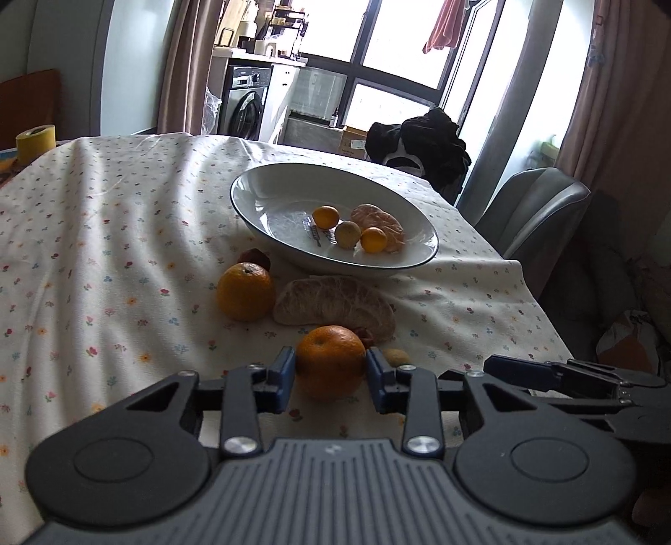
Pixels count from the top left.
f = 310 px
Query: Calculate the distance from the peeled mandarin located at 377,220 to the white bowl located at 268,201. (in millimeters)
Result: 116mm
Query: Distance from camera: which is greater, the spot at pixel 495,349 or the peeled mandarin located at 377,220?
Result: the peeled mandarin located at 377,220
Query: If I drew a straight line from the spot at pixel 226,400 to the spot at pixel 525,157, how long would it be (millimeters)?
Result: 1481mm
Query: What depth would a depth sensor at the camera report for the spot at pixel 232,484 (millimeters)?
Result: 46mm
Query: Depth of the spot at pixel 525,157 from the viewer (millimeters)?
Result: 1113mm
Query: How far would I have to move to get from the spot at pixel 136,465 to the spot at pixel 521,399 in a straight line (millimeters)?
Result: 98mm
